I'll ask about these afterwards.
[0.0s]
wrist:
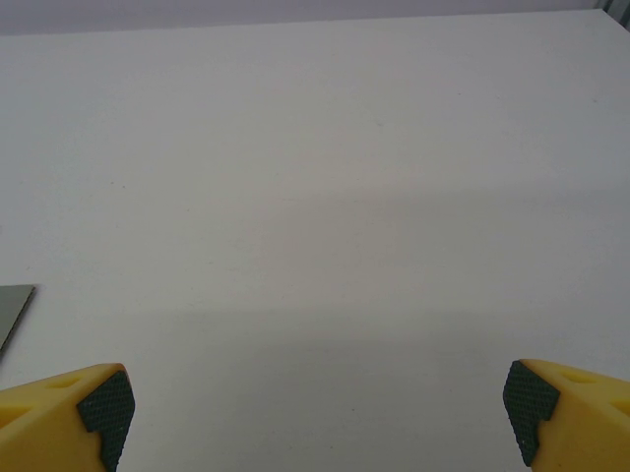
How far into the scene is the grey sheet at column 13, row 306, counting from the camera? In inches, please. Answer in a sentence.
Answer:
The grey sheet at column 13, row 306 has a depth from the camera of 7.0 inches.
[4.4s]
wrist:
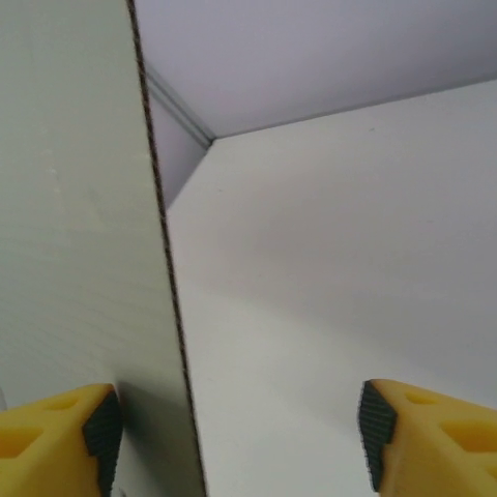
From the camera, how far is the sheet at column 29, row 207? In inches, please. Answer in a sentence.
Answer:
The camera depth at the sheet at column 29, row 207 is 4.6 inches.
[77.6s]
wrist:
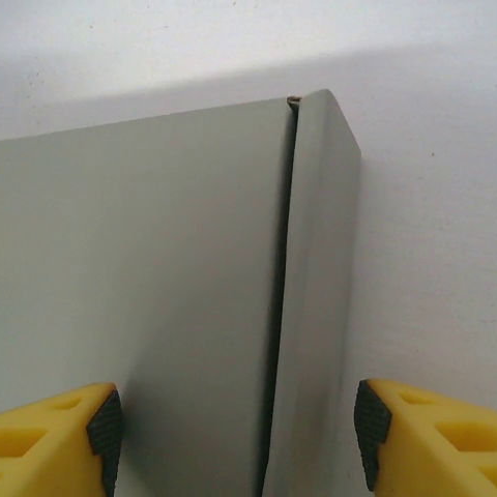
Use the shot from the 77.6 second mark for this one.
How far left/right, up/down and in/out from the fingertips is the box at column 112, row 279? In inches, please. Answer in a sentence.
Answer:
Measured from the fingertips in the gripper frame, the box at column 112, row 279 lies 1.2 inches left, 0.9 inches up and 0.7 inches forward.
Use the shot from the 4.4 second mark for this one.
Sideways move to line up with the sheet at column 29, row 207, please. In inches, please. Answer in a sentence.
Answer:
In the left-right direction, the sheet at column 29, row 207 is displaced from the claw by 2.4 inches left.
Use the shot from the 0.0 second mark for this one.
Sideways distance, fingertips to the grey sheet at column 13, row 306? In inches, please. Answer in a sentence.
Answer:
I need to move sideways to line up with the grey sheet at column 13, row 306, and the move is 5.7 inches left.
